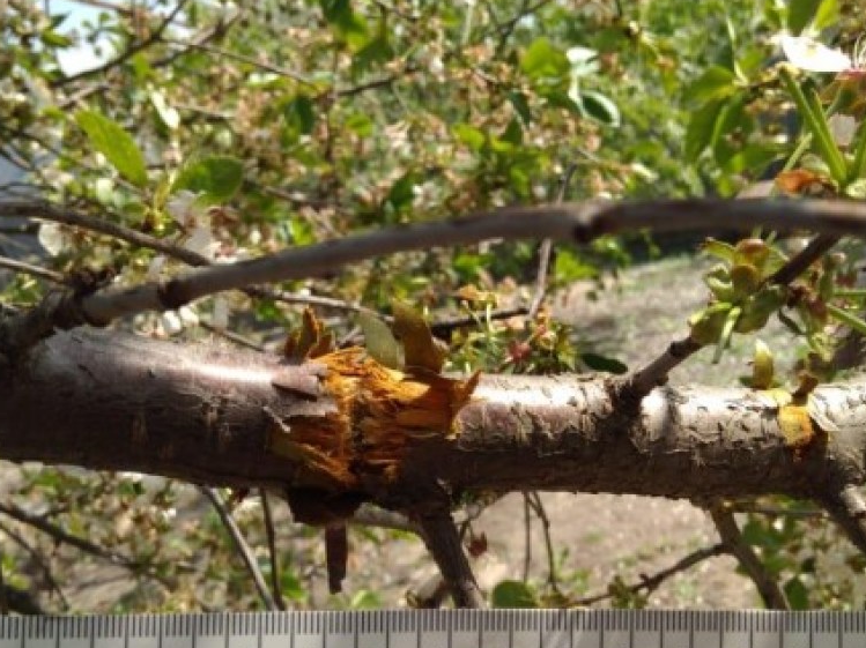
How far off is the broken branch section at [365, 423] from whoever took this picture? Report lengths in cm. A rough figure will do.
28
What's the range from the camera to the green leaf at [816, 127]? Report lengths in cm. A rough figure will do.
26
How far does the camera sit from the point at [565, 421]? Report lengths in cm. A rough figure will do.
29
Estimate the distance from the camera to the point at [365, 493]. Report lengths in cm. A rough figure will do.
28
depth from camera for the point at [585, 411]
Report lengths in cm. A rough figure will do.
29
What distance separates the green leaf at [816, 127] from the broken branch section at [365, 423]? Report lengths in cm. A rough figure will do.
9
